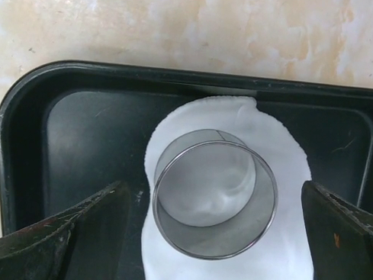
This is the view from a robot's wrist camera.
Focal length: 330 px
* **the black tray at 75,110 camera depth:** 0.192 meters
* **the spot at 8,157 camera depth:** 0.172 meters
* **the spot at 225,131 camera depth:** 0.201 meters
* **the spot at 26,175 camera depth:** 0.188 meters
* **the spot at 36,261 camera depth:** 0.077 meters
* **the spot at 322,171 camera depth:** 0.220 meters
